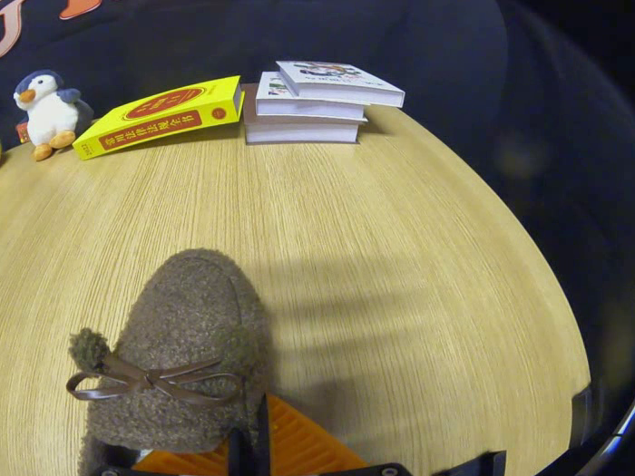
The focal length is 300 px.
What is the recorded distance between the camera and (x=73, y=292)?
187 millimetres

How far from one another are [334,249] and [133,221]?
19.4 cm

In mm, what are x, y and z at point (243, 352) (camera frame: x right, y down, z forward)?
(-32, 58, 120)

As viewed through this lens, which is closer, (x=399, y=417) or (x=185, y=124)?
(x=399, y=417)

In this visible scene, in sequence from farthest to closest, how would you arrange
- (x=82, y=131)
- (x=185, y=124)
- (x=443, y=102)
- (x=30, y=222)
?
1. (x=443, y=102)
2. (x=82, y=131)
3. (x=185, y=124)
4. (x=30, y=222)

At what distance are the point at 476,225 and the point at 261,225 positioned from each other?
231mm

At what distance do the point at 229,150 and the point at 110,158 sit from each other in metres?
0.185

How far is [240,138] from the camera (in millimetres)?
390

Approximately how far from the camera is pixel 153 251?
0.227m

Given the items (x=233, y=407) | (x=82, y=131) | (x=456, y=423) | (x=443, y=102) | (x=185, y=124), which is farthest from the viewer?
(x=443, y=102)

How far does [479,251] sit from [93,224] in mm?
394

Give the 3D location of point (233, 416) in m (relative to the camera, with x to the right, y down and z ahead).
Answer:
(-0.030, 0.081, 0.094)

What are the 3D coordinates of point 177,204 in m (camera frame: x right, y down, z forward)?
(-0.137, -0.042, 0.273)

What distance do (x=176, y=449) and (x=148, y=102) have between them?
0.553 m

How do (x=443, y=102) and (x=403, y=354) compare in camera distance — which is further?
(x=443, y=102)

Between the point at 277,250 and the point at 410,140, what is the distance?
0.336 m

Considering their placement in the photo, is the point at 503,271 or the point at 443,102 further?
the point at 443,102

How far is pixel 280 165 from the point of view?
33.9 centimetres

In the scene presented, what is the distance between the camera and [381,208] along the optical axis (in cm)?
29.5

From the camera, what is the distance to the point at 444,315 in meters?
0.208

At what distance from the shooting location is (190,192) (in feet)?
0.948

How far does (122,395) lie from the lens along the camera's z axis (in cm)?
8.3

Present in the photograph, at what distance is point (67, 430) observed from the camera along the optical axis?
4.11 inches
